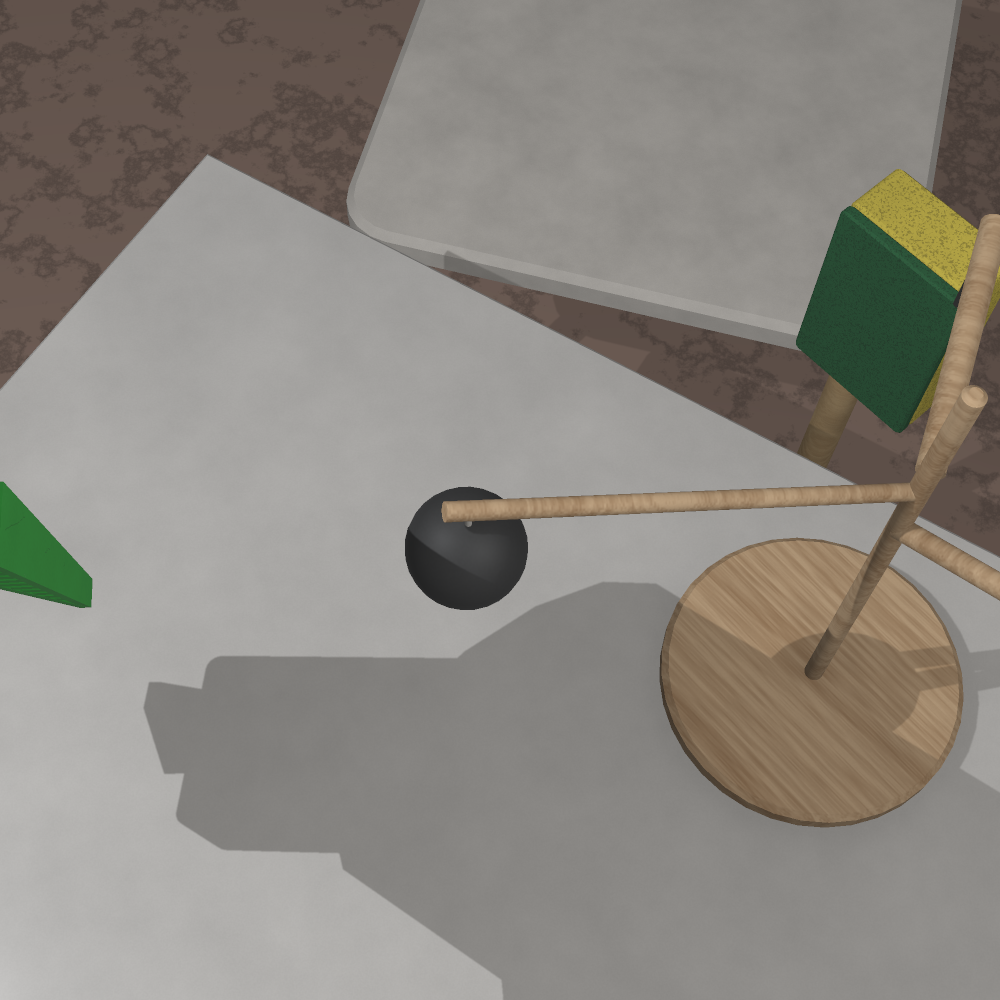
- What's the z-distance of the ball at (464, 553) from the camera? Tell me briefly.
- Around 51.3 centimetres.
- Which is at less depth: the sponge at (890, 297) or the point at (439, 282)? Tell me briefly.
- The sponge at (890, 297) is the nearer one.
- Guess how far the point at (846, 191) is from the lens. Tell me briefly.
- Looks like 119.9 centimetres.
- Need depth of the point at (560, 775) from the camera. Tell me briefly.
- Approximately 71.1 centimetres.
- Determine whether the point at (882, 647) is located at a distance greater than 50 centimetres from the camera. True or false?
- True
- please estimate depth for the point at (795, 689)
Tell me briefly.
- About 71.9 centimetres from the camera.
